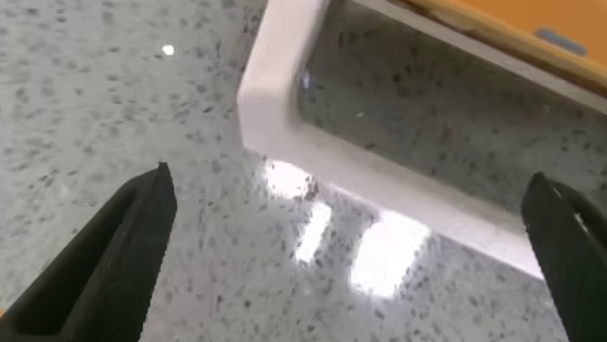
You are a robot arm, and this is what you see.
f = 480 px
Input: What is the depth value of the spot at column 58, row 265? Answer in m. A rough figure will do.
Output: 0.09 m
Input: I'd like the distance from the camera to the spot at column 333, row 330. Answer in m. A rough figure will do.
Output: 0.20 m
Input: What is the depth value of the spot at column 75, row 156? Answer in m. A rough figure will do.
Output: 0.20 m
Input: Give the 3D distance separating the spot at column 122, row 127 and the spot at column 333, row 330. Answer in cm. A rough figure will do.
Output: 12 cm
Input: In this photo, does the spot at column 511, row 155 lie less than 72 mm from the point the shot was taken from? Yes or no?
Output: no
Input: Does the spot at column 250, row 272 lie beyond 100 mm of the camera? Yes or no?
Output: yes
